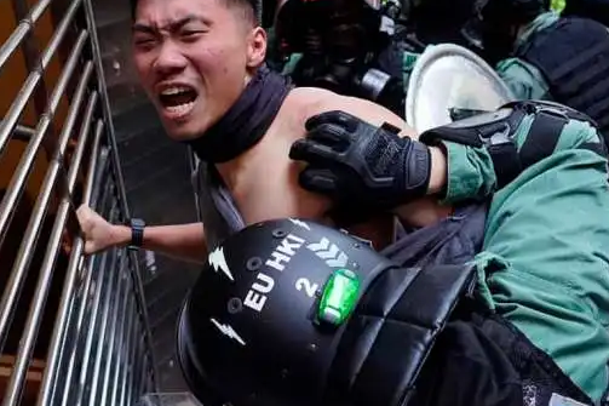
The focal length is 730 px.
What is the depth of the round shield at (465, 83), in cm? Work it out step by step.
Edges: (406, 95), (514, 95)
Real span ~ 36.1 cm
Span in the image = 514 - 406 = 108 px
Depth = focal length * real span / span in the image = 730 * 36.1 / 108 = 244.0 cm
